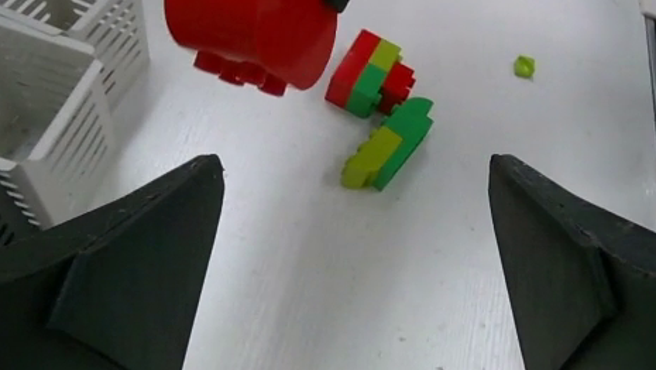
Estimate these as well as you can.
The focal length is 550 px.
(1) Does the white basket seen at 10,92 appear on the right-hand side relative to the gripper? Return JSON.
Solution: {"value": false}
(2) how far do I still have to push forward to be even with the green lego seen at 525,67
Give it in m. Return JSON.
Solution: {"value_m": 0.291}
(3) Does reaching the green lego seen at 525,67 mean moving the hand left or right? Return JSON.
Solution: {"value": "right"}
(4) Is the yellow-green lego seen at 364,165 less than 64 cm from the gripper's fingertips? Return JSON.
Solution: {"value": true}
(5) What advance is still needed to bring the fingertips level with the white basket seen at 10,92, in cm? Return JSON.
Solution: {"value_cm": 15.7}
